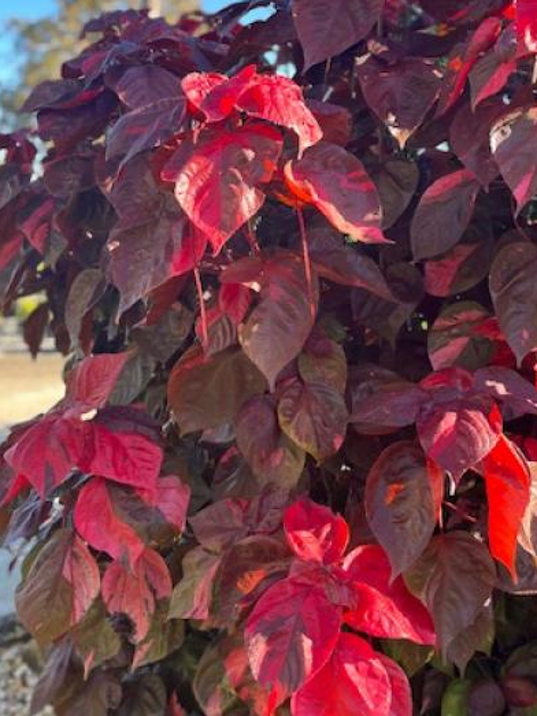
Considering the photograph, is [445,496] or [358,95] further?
[358,95]

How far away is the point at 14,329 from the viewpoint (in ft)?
38.4

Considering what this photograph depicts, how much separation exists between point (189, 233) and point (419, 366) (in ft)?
1.21

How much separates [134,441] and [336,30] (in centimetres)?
43

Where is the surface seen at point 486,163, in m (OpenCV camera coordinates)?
(0.19, -0.17, 0.78)

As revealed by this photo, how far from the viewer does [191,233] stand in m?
0.72

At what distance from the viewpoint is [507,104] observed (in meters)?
0.78

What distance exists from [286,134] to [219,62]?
0.27 m

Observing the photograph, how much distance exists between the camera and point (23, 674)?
2.40m

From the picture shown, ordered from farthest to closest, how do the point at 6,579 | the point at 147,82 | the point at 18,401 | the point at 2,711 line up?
the point at 18,401 > the point at 6,579 > the point at 2,711 > the point at 147,82

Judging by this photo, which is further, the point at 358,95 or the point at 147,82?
the point at 358,95

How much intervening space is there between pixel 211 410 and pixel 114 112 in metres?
0.36

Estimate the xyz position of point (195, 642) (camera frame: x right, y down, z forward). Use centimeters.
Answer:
(-9, 37, 119)

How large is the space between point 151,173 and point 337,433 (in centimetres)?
28

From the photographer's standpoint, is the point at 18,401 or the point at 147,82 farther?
the point at 18,401

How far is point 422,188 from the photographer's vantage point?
1.04 metres

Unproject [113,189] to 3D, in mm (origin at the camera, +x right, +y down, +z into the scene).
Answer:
(-134, -145, 772)

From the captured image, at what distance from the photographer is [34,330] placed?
53.6 inches

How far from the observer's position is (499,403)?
735 millimetres

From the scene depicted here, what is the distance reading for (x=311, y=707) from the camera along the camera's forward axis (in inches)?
28.5

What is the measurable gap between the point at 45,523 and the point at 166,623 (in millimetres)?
176

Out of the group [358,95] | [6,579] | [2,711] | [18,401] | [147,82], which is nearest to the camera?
[147,82]

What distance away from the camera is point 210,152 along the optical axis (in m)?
0.69
